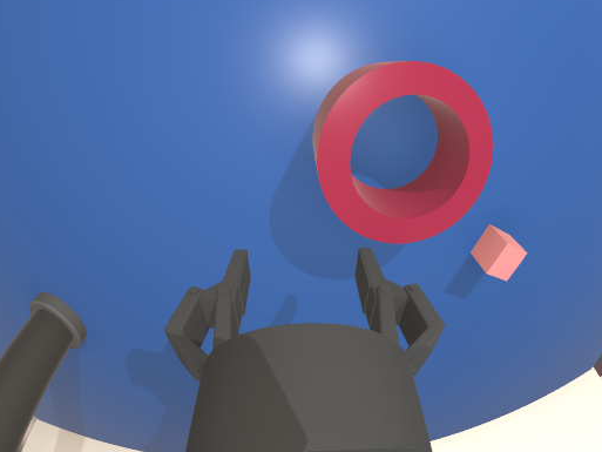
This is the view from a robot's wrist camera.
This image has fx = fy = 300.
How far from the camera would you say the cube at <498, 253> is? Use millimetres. 221
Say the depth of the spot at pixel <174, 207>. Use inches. 9.0
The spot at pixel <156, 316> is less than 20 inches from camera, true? Yes
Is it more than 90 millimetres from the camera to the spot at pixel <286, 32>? Yes
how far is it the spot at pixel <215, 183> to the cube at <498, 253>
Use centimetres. 24.0
